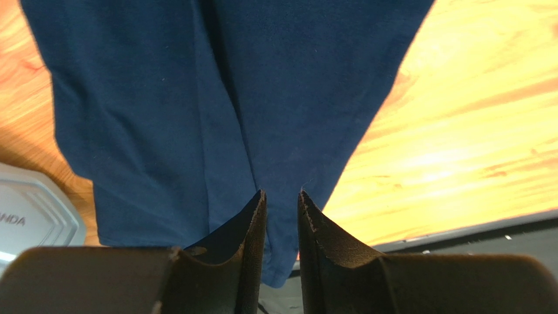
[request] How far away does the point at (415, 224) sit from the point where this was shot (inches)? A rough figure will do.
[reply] about 10in
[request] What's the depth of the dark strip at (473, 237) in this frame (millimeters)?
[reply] about 261mm
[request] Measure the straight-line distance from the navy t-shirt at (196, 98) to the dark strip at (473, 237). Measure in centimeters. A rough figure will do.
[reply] about 27cm
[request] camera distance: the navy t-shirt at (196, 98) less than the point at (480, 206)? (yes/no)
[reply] yes
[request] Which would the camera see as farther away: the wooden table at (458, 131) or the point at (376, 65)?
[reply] the wooden table at (458, 131)
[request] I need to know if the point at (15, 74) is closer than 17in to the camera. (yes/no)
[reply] yes
